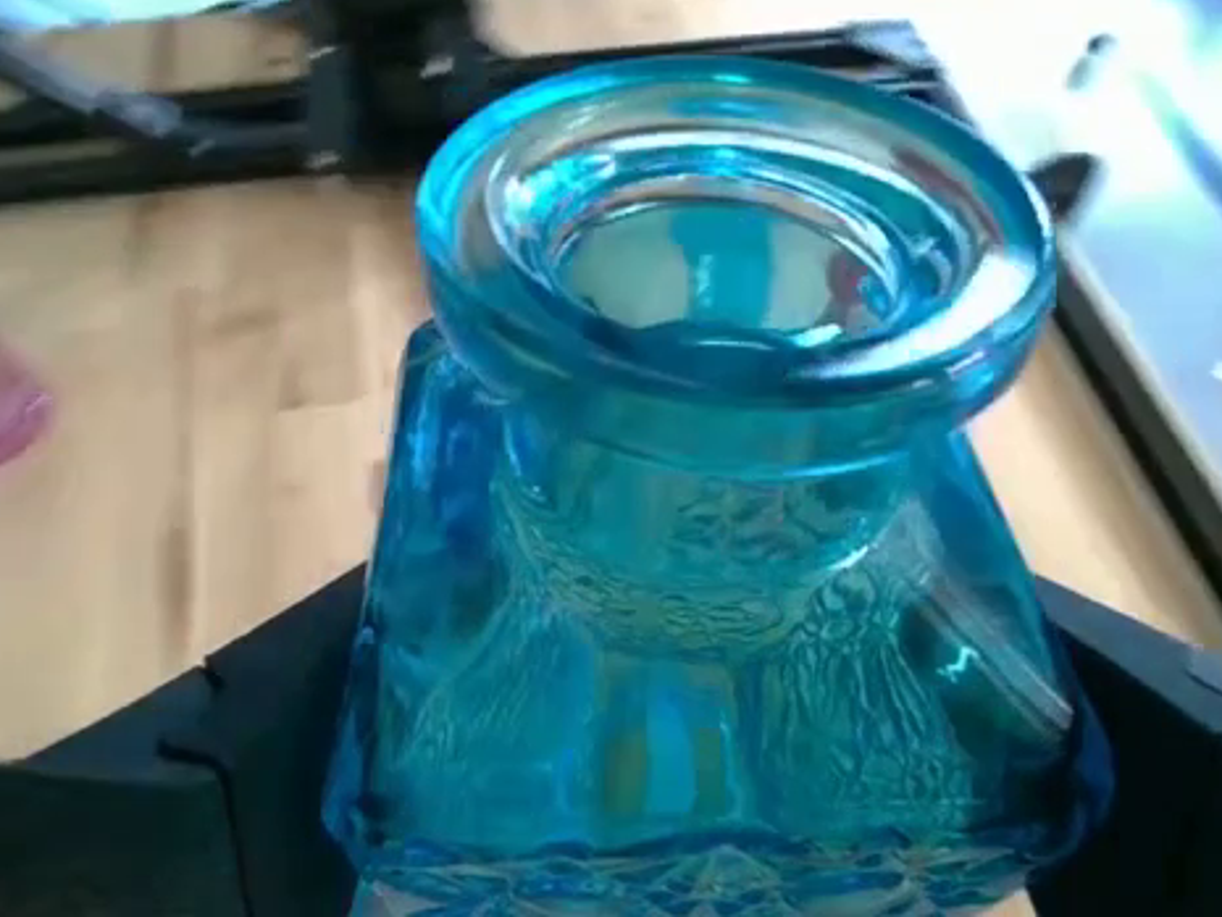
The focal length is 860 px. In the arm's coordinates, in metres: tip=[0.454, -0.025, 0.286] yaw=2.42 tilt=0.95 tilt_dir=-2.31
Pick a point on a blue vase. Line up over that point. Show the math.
Blue vase: at (710, 626)
Going straight down, the gripper lands at: (673, 588)
Error right in the picture ≈ -0.001 m
Error up in the picture ≈ -0.018 m
Picture right, in the arm's axes = (cos(yaw), sin(yaw)) = (cos(2.42), sin(2.42)) = (-0.751, 0.661)
Picture up, in the arm's axes = (-sin(yaw), cos(yaw)) = (-0.661, -0.751)
Move = error right × picture right + error up × picture up = -0.001 × (-0.751, 0.661) + (-0.018) × (-0.661, -0.751) = (0.013, 0.013) m
New position = tip + move = (0.454, -0.025) + (0.013, 0.013) = (0.467, -0.012) m
Distance to move = √(0.013² + 0.013²) = 0.018 m
Lined up before moving (within 0.02 m)? 0.018 < 0.02, so yes
